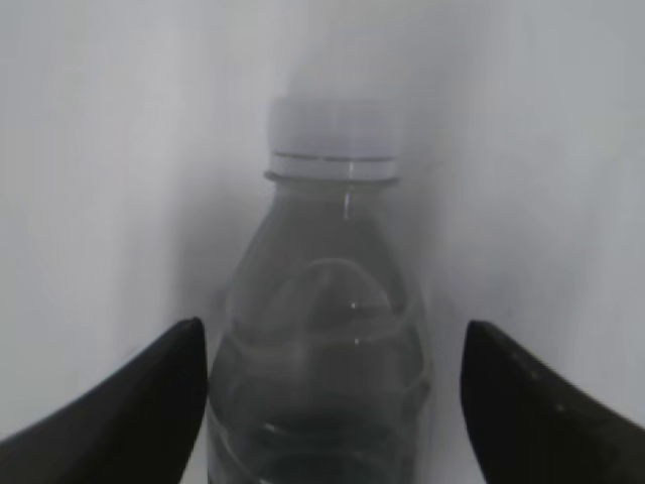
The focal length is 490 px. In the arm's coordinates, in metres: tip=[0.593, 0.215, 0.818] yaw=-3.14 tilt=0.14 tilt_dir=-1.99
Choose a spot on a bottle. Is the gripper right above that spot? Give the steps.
Bottle: at (318, 393)
Where the gripper would land: (325, 312)
Gap right in the image ≈ -0.002 m
Gap up in the image ≈ -0.024 m
Image right, in the arm's axes = (cos(yaw), sin(yaw)) = (cos(-3.14), sin(-3.14)) = (-1.000, -0.002)
Image up, in the arm's axes = (-sin(yaw), cos(yaw)) = (0.002, -1.000)
Move = gap right × image right + gap up × image up = -0.002 × (-1.000, -0.002) + (-0.024) × (0.002, -1.000) = (0.002, 0.024) m
Target = tip + move = (0.593, 0.215) + (0.002, 0.024) = (0.595, 0.239) m
Length of the move = √(0.002² + 0.024²) = 0.024 m
Lined up (within 0.02 m)? 0.024 ≥ 0.02, so no
